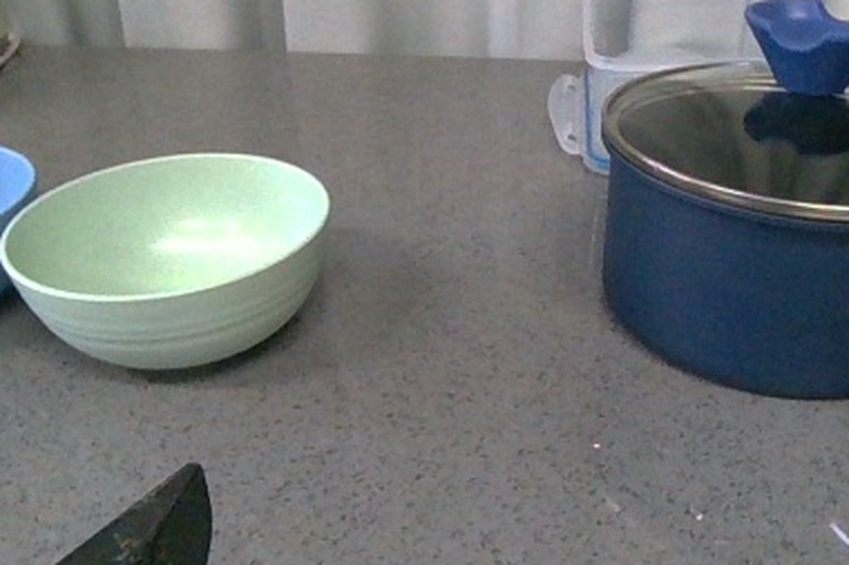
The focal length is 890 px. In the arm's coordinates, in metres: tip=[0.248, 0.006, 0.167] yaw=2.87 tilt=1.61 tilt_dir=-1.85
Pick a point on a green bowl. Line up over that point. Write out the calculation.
Green bowl: at (164, 262)
Where the gripper would land: below the picture
Error right in the picture ≈ -0.171 m
Error up in the picture ≈ 0.318 m
Picture right, in the arm's axes = (cos(yaw), sin(yaw)) = (cos(2.87), sin(2.87)) = (-0.963, 0.268)
Picture up, in the arm's axes = (-sin(yaw), cos(yaw)) = (-0.268, -0.963)
Move = error right · picture right + error up · picture up = -0.171 · (-0.963, 0.268) + 0.318 · (-0.268, -0.963) = (0.079, -0.352) m
New position = tip + move = (0.248, 0.006) + (0.079, -0.352) = (0.327, -0.346) m
Length of the move = √(0.079² + (-0.352)²) = 0.361 m
Lined up before the move (within 0.02 m)? 0.361 ≥ 0.02, so no
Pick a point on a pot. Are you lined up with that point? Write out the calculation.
Pot: at (800, 255)
Where the gripper would land: below the picture
Error right in the picture ≈ 0.107 m
Error up in the picture ≈ 0.218 m
Picture right, in the arm's axes = (cos(yaw), sin(yaw)) = (cos(2.87), sin(2.87)) = (-0.963, 0.268)
Picture up, in the arm's axes = (-sin(yaw), cos(yaw)) = (-0.268, -0.963)
Move = error right · picture right + error up · picture up = 0.107 · (-0.963, 0.268) + 0.218 · (-0.268, -0.963) = (-0.161, -0.181) m
New position = tip + move = (0.248, 0.006) + (-0.161, -0.181) = (0.087, -0.175) m
Length of the move = √((-0.161)² + (-0.181)²) = 0.242 m
Lined up (within 0.02 m)? 0.242 ≥ 0.02, so no
